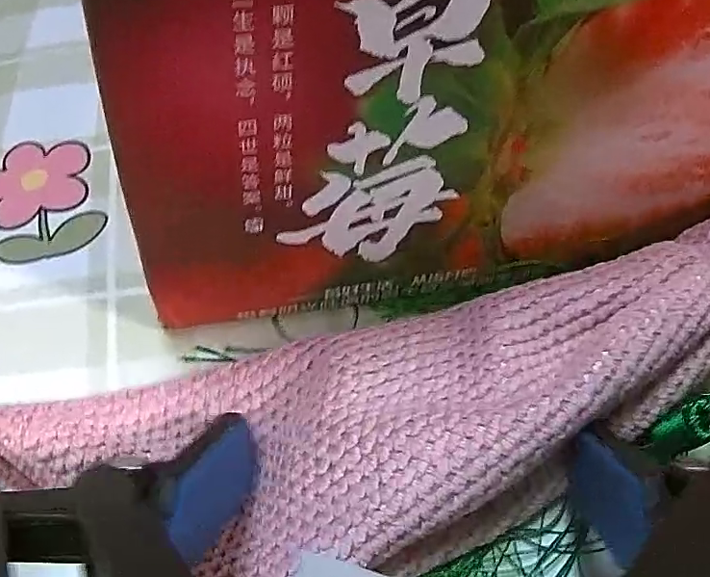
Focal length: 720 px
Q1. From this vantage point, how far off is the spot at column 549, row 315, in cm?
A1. about 14.7 centimeters

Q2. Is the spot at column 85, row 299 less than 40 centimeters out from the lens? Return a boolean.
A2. true

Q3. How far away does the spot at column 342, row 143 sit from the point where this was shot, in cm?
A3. about 13.4 centimeters

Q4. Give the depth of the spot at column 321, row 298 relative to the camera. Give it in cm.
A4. about 17.2 centimeters

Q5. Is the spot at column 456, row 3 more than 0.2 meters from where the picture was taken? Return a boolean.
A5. false

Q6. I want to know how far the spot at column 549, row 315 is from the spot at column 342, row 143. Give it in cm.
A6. about 5.7 centimeters

